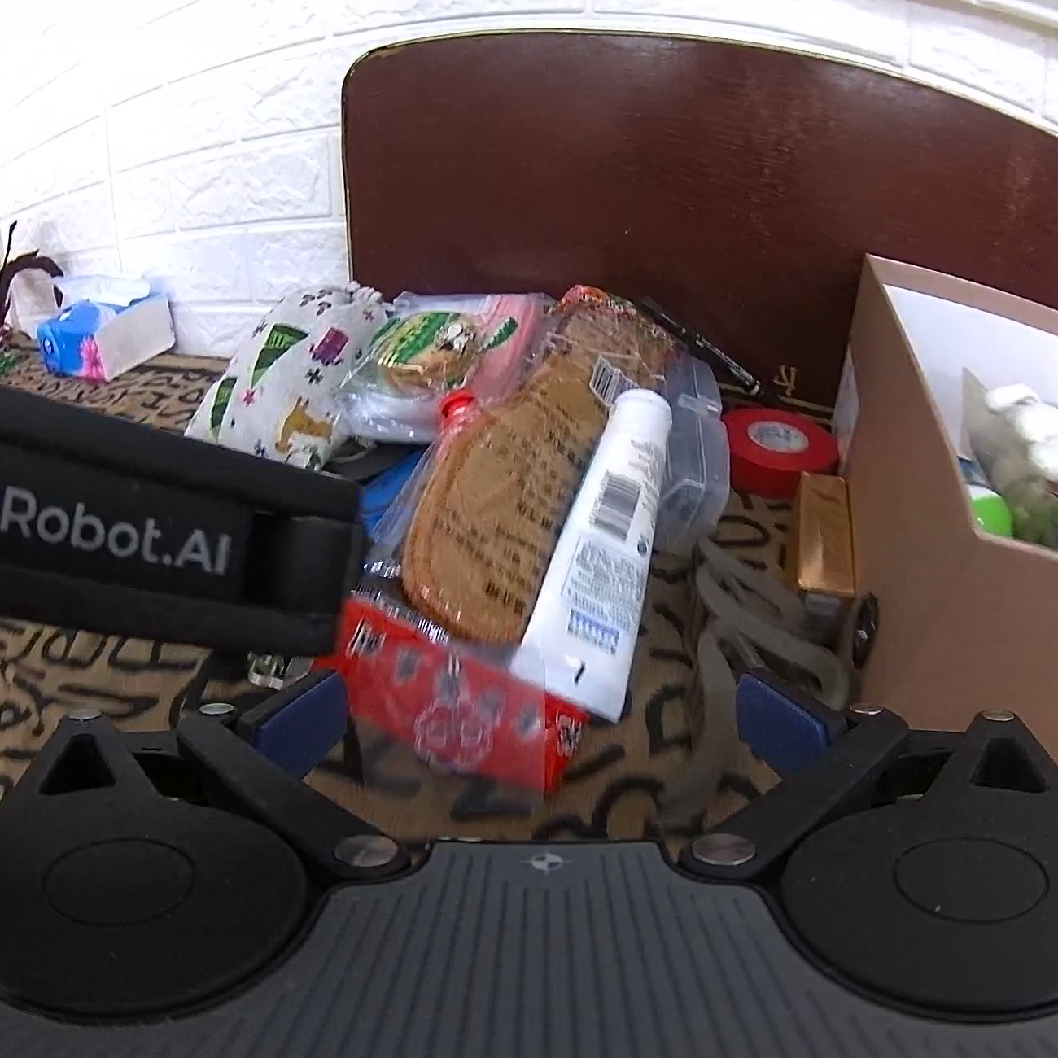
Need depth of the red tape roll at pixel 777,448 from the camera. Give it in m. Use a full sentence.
The camera is separated from the red tape roll at pixel 777,448 by 0.318 m.
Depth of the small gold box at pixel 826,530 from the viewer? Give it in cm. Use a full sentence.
In this image, the depth of the small gold box at pixel 826,530 is roughly 24.4 cm.
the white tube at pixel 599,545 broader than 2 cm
yes
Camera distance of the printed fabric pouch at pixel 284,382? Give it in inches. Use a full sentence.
The printed fabric pouch at pixel 284,382 has a depth from the camera of 11.1 in.
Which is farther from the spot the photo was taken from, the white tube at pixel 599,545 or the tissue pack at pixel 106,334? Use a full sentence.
Of the white tube at pixel 599,545 and the tissue pack at pixel 106,334, the one with the larger depth is the tissue pack.
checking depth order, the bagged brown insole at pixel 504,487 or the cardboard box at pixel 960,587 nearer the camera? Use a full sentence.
Of the bagged brown insole at pixel 504,487 and the cardboard box at pixel 960,587, the shallower in depth is the cardboard box.
